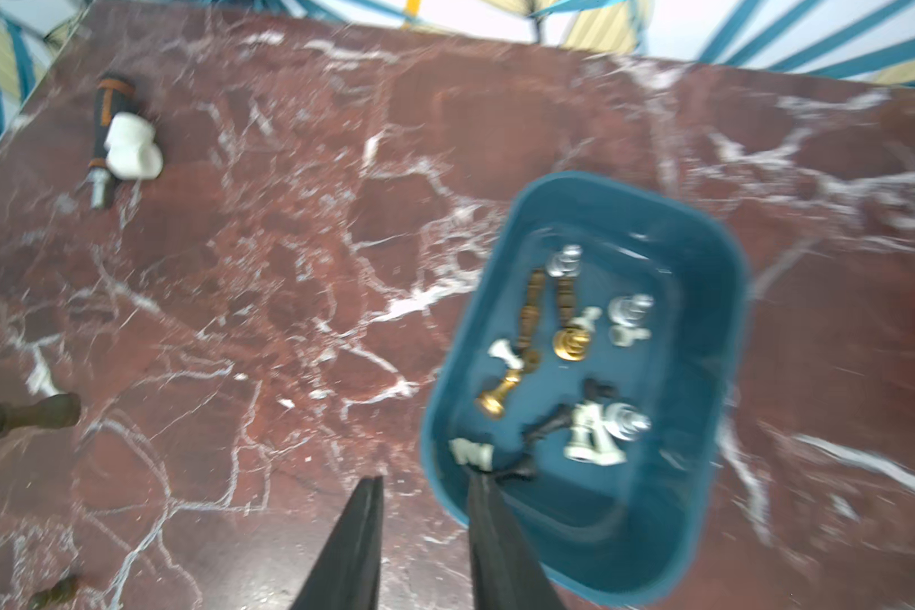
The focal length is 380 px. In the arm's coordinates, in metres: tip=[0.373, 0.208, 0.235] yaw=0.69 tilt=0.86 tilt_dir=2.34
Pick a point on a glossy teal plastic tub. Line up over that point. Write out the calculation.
Glossy teal plastic tub: at (610, 523)
Going straight down, the gripper lands at: (447, 467)
Gap right in the image ≈ 0.113 m
Gap up in the image ≈ -0.034 m
Image right, in the arm's axes = (cos(yaw), sin(yaw)) = (cos(0.69), sin(0.69)) = (0.771, 0.637)
Image up, in the arm's axes = (-sin(yaw), cos(yaw)) = (-0.637, 0.771)
Move = gap right · image right + gap up · image up = 0.113 · (0.771, 0.637) + (-0.034) · (-0.637, 0.771) = (0.109, 0.046) m
Target = tip + move = (0.373, 0.208) + (0.109, 0.046) = (0.482, 0.254) m
Distance to move = √(0.109² + 0.046²) = 0.118 m
Lined up before moving (within 0.02 m)? 0.118 ≥ 0.02, so no
